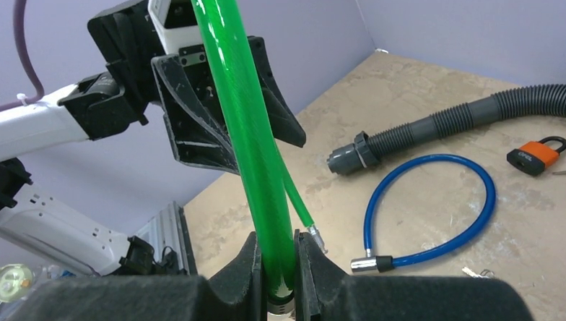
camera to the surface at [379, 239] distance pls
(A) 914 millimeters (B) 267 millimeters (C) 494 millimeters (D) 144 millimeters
(C) 494 millimeters
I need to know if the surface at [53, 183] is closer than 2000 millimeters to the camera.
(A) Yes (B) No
(A) Yes
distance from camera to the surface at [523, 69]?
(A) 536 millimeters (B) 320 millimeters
(A) 536 millimeters
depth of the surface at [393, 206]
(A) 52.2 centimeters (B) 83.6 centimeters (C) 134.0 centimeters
(A) 52.2 centimeters
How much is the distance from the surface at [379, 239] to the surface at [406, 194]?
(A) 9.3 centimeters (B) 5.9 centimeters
(A) 9.3 centimeters
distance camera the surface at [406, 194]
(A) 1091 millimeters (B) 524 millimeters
(B) 524 millimeters
